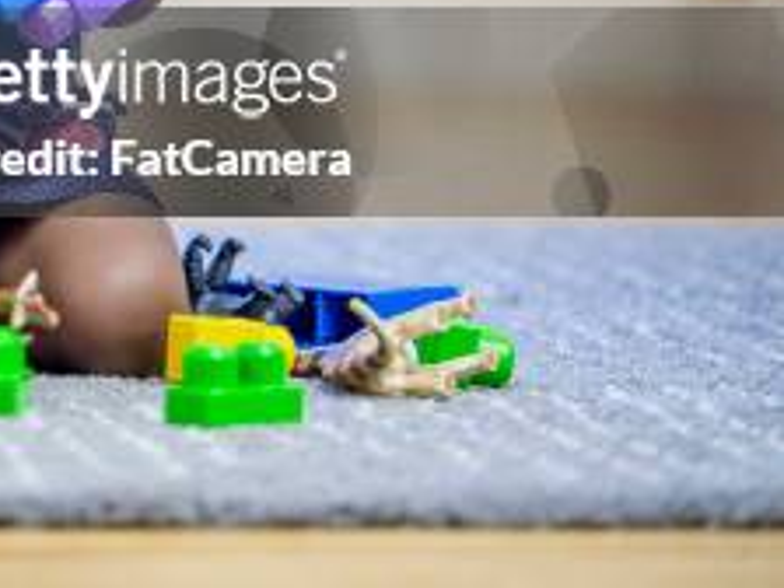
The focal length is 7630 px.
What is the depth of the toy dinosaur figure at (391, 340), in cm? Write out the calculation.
Opposite edges: (304, 368), (500, 356)
Physical size ≈ 9.2 cm
Size in the image = sqrt((500 - 304)^2 + (368 - 356)^2) = 196 px
Distance from the camera = focal length * physical size / size in the image = 7630 * 9.2 / 196 = 358.1 cm
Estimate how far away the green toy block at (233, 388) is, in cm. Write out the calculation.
Opposite edges: (164, 399), (305, 394)
Physical size ≈ 6.4 cm
Size in the image = sqrt((305 - 164)^2 + (399 - 394)^2) = 141 px
Distance from the camera = focal length * physical size / size in the image = 7630 * 6.4 / 141 = 346.3 cm
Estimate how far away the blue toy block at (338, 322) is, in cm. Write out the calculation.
Opposite edges: (296, 291), (463, 291)
Physical size ≈ 8.0 cm
Size in the image = 463 - 296 = 167 px
Distance from the camera = focal length * physical size / size in the image = 7630 * 8.0 / 167 = 365.5 cm
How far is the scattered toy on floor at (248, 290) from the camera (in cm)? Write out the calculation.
Opposite edges: (184, 272), (303, 290)
Physical size ≈ 5.9 cm
Size in the image = sqrt((303 - 184)^2 + (290 - 272)^2) = 120 px
Distance from the camera = focal length * physical size / size in the image = 7630 * 5.9 / 120 = 375.1 cm
